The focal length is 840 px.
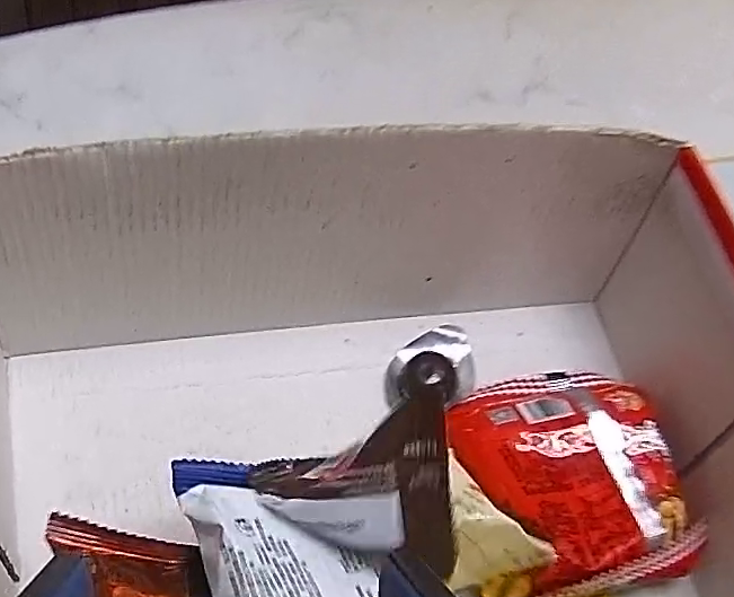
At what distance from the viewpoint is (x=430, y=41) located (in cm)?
51.2

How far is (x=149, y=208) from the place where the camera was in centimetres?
28.8

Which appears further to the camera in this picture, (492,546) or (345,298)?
(345,298)

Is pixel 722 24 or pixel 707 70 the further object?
pixel 722 24

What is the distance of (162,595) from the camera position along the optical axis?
0.743ft

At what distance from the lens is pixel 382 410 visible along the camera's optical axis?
0.349 m

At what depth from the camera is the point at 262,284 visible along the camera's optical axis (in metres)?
0.337

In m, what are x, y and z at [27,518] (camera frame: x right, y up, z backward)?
(-0.127, -0.083, -0.292)

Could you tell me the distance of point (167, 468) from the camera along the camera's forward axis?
0.316 meters

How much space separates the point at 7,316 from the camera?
1.010ft

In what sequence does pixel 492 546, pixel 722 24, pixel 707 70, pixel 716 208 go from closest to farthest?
1. pixel 492 546
2. pixel 716 208
3. pixel 707 70
4. pixel 722 24

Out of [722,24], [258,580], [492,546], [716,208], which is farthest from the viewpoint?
[722,24]

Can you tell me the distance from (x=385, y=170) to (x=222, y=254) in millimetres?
69

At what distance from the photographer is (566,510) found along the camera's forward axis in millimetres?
299

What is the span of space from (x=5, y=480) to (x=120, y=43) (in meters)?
0.284

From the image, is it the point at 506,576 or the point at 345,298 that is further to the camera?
the point at 345,298

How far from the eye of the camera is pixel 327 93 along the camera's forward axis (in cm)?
46.4

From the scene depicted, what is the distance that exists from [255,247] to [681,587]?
0.738 ft

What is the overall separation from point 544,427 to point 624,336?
0.080 meters

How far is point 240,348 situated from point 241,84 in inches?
6.87

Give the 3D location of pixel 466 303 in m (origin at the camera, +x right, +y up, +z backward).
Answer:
(0.045, -0.002, -0.381)

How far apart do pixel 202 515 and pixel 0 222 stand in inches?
4.94

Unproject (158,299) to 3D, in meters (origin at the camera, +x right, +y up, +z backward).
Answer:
(-0.082, 0.000, -0.327)
